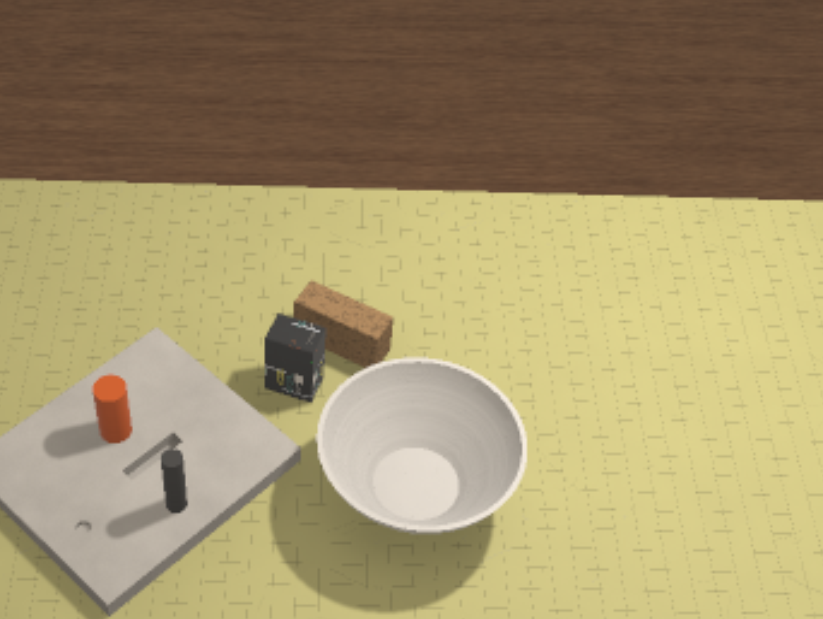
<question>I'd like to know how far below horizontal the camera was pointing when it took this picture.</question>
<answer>49 deg</answer>
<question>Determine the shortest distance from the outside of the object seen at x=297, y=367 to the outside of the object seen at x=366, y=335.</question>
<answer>2.3cm</answer>
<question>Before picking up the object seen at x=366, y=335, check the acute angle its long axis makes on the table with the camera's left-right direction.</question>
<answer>28 deg</answer>
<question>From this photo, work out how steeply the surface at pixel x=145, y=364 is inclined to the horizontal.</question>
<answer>0 deg</answer>
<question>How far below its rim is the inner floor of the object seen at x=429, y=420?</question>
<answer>5.0cm</answer>
